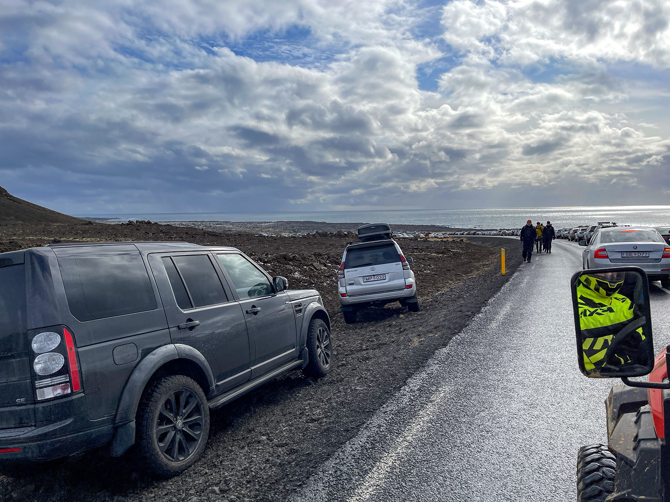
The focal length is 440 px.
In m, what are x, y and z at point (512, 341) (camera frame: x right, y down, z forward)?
(2.91, 1.49, 7.16)

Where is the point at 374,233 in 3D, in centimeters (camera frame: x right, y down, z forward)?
(129, -59, 1437)

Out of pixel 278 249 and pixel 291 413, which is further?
pixel 278 249

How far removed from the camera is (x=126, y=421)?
327 cm

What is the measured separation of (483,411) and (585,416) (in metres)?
0.94

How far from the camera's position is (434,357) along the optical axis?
662 cm

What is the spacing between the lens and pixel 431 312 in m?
10.7

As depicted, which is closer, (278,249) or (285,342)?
(285,342)

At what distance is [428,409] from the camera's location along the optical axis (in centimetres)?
462

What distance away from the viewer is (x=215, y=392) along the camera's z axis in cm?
409

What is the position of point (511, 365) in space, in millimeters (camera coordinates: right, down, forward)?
(2410, 1560, 5949)

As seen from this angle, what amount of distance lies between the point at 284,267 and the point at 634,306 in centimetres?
1501

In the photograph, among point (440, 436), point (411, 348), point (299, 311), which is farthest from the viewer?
point (411, 348)

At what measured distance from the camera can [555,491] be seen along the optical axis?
122 inches

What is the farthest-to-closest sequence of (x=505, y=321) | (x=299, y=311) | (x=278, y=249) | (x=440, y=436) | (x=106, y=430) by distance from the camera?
(x=278, y=249)
(x=505, y=321)
(x=299, y=311)
(x=440, y=436)
(x=106, y=430)

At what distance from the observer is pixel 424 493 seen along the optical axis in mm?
3156

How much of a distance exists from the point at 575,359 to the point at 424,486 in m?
3.92

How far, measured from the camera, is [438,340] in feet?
25.0

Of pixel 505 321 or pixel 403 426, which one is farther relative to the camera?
pixel 505 321

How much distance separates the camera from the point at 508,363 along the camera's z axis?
6051mm

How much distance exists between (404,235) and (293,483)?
58694 mm

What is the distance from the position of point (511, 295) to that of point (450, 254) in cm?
1827

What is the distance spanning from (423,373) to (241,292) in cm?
269
